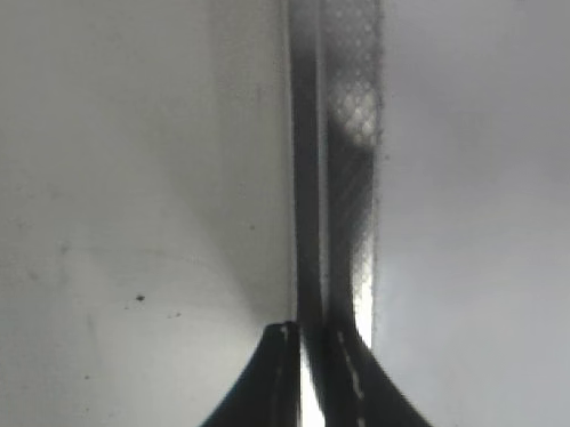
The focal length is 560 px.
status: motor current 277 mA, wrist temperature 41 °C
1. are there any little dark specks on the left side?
yes, a few
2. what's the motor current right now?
277 mA
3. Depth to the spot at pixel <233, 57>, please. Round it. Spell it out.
four inches
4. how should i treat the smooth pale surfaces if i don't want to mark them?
touch gently, avoid scraping
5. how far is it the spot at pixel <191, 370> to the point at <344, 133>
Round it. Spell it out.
three inches
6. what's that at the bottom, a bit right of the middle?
it looks like the dark, blurry tips of the gripper's fingers.
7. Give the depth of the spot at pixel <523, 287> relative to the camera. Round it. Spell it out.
five inches
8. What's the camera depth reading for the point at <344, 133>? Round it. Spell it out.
five inches
